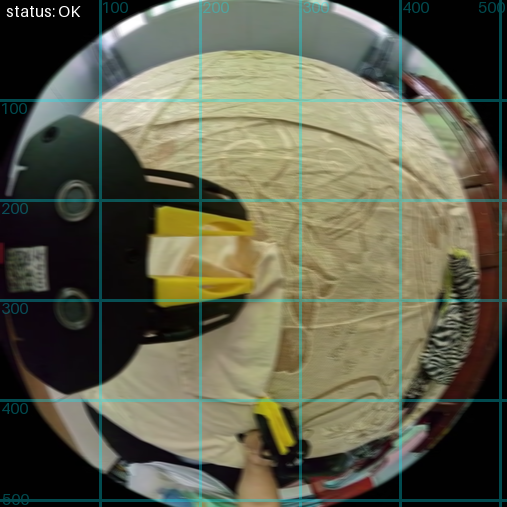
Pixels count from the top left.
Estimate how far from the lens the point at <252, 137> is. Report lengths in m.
0.417 meters
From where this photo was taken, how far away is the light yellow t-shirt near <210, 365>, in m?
0.326 meters
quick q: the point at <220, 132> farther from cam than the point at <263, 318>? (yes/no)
yes
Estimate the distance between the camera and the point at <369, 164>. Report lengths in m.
0.414 meters
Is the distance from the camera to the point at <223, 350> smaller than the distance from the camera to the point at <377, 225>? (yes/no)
yes
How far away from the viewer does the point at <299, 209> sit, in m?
0.398 meters
